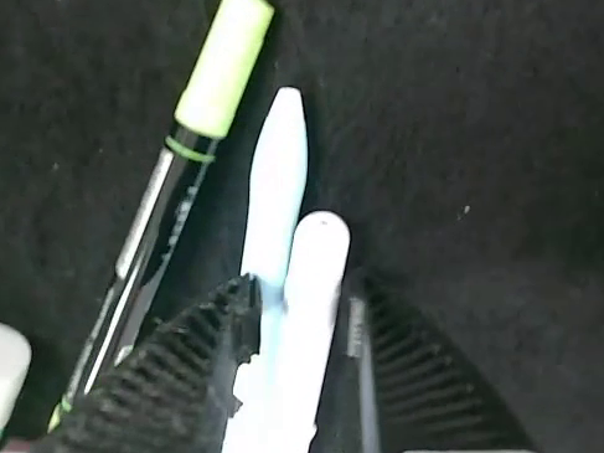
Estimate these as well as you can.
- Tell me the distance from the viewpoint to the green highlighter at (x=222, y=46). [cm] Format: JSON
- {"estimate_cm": 10.2}
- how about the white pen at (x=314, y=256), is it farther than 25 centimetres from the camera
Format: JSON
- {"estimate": false}
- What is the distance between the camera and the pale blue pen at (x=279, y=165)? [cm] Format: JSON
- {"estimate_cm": 11.3}
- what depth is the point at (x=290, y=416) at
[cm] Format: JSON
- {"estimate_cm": 13.5}
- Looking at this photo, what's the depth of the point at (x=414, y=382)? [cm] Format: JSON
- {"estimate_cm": 9.7}
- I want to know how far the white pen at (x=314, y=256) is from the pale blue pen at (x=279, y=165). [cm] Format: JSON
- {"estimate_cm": 2.1}
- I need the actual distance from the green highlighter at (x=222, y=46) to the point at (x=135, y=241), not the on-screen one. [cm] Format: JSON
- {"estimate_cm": 4.3}
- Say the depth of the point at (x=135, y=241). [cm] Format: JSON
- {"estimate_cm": 11.7}
